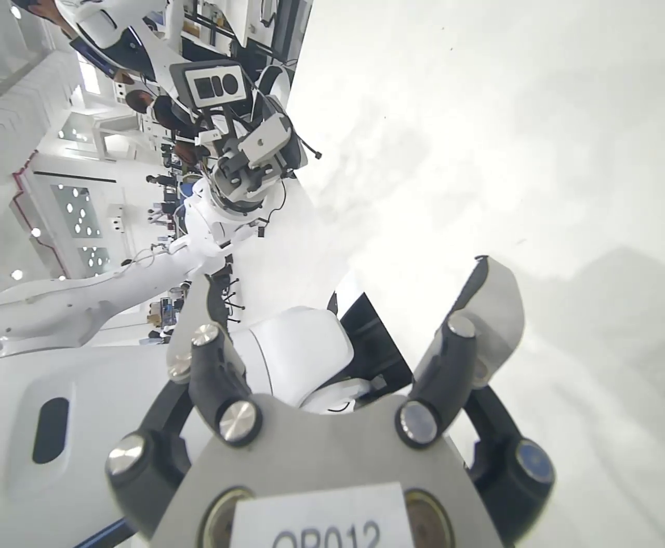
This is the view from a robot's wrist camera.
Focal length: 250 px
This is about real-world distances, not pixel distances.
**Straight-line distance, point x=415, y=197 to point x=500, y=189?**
0.085 metres

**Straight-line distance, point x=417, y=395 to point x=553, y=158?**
0.207 metres

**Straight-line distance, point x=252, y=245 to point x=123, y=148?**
3.449 metres

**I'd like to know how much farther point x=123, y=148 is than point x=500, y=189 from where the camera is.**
3.991 metres

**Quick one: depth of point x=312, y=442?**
0.055 metres

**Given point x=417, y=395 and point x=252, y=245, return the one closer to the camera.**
point x=417, y=395

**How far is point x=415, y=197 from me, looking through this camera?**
0.269 metres

